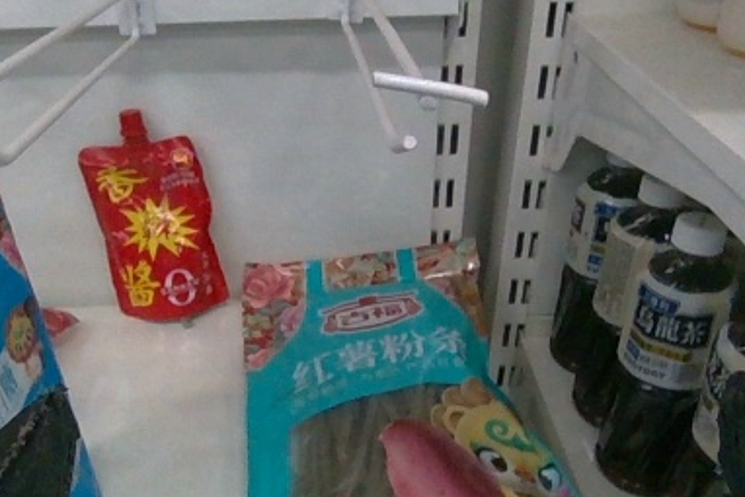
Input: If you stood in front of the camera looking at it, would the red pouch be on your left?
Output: No
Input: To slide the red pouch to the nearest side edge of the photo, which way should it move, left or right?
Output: Left
